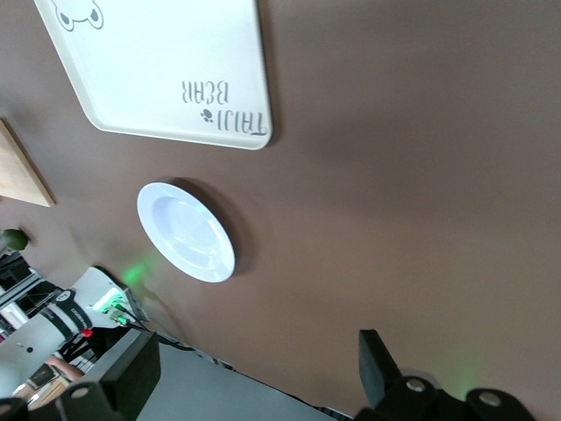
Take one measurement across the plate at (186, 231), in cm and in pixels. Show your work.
True span ≈ 22.0 cm
Opposite edges: (142, 189), (230, 277)
Span in pixels = √((230 - 142)² + (277 - 189)²) = 124 px
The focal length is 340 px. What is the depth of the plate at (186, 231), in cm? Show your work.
Depth = focal length × true span / span in pixels = 340 × 22.0 / 124 = 60.3 cm
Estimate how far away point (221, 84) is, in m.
0.428
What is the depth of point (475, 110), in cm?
30.8
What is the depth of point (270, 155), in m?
0.456
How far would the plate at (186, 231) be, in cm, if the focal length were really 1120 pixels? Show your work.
Depth = focal length × true span / span in pixels = 1120 × 22.0 / 124 = 198.7 cm
